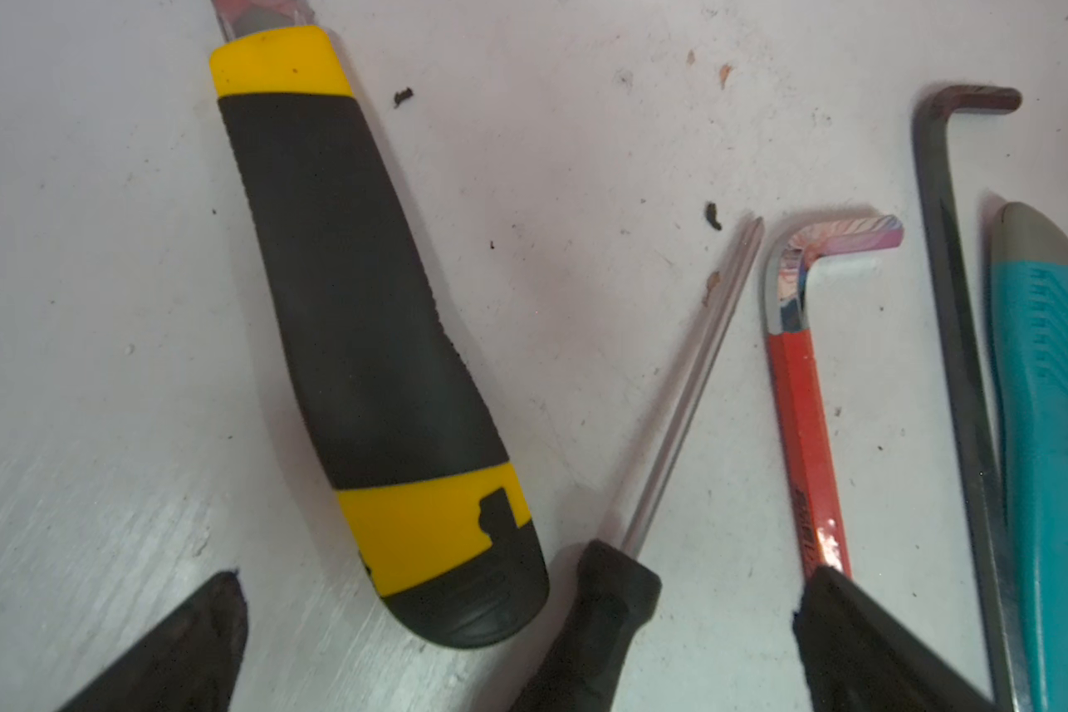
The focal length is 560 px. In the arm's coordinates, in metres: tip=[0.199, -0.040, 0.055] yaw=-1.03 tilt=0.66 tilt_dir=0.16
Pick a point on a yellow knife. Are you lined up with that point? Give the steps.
Yellow knife: pixel (360, 317)
Spot straight below the gripper: (472, 556)
Error right in the picture ≈ -0.025 m
Error up in the picture ≈ 0.049 m
Picture right, in the arm's axes = (cos(yaw), sin(yaw)) = (cos(-1.03), sin(-1.03)) = (0.515, -0.857)
Picture up, in the arm's axes = (-sin(yaw), cos(yaw)) = (0.857, 0.515)
Move = error right × picture right + error up × picture up = -0.025 × (0.515, -0.857) + 0.049 × (0.857, 0.515) = (0.029, 0.047) m
Goal = tip + move = (0.199, -0.040) + (0.029, 0.047) = (0.228, 0.007) m
Length of the move = √(0.029² + 0.047²) = 0.055 m
Lined up (within 0.02 m)? 0.055 ≥ 0.02, so no
